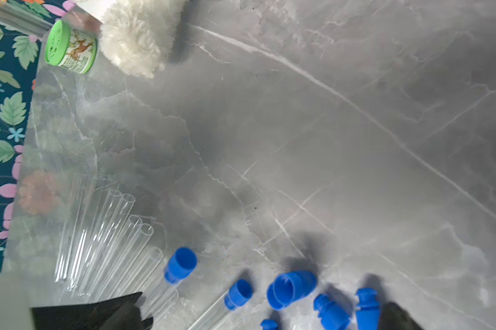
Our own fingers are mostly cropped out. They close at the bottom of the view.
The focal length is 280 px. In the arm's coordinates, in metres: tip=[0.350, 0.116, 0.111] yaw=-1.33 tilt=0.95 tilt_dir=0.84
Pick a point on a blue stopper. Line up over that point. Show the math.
Blue stopper: at (336, 319)
Where the gripper would land: (358, 286)
Gap right in the picture ≈ -0.010 m
Gap up in the picture ≈ -0.016 m
Picture right, in the arm's axes = (cos(yaw), sin(yaw)) = (cos(-1.33), sin(-1.33)) = (0.238, -0.971)
Picture up, in the arm's axes = (-sin(yaw), cos(yaw)) = (0.971, 0.238)
Move = gap right × picture right + gap up × picture up = -0.010 × (0.238, -0.971) + (-0.016) × (0.971, 0.238) = (-0.018, 0.006) m
New position = tip + move = (0.350, 0.116) + (-0.018, 0.006) = (0.332, 0.122) m
Distance to move = √((-0.018)² + 0.006²) = 0.019 m
Lined up to begin with (within 0.02 m)? 0.019 < 0.02, so yes
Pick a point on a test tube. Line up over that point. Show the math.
Test tube: at (236, 296)
Where the gripper would land: (358, 286)
Gap right in the picture ≈ -0.085 m
Gap up in the picture ≈ -0.013 m
Picture right, in the arm's axes = (cos(yaw), sin(yaw)) = (cos(-1.33), sin(-1.33)) = (0.238, -0.971)
Picture up, in the arm's axes = (-sin(yaw), cos(yaw)) = (0.971, 0.238)
Move = gap right × picture right + gap up × picture up = -0.085 × (0.238, -0.971) + (-0.013) × (0.971, 0.238) = (-0.033, 0.079) m
New position = tip + move = (0.350, 0.116) + (-0.033, 0.079) = (0.317, 0.195) m
Distance to move = √((-0.033)² + 0.079²) = 0.086 m
Lined up to begin with (within 0.02 m)? 0.086 ≥ 0.02, so no
